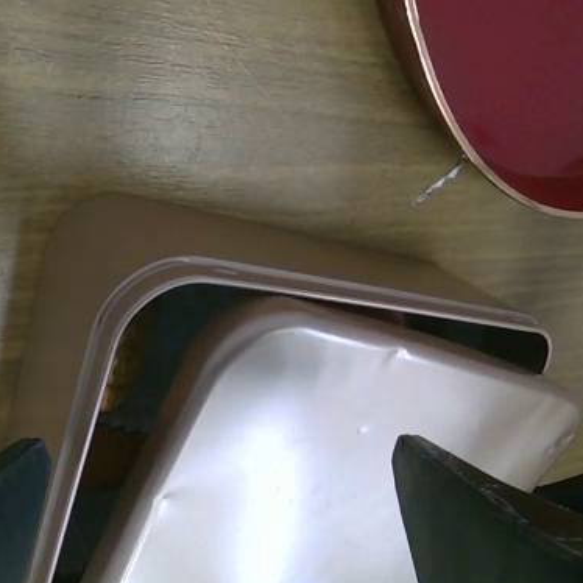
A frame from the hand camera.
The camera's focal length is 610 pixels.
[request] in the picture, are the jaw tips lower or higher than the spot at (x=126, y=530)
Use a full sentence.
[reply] The jaw tips are higher in the picture.
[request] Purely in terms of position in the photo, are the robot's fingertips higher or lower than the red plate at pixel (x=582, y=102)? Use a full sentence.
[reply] In the photo, the robot's fingertips appear lower than the red plate at pixel (x=582, y=102).
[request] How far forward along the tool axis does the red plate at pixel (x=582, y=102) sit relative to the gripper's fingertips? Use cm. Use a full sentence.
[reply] The forward distance from the fingertips along the tool axis to the red plate at pixel (x=582, y=102) is 16.1 cm.
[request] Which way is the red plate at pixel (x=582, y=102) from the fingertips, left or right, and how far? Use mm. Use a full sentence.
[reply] The left/right gap between the gripper fingers and the red plate at pixel (x=582, y=102) measures 150 mm right.
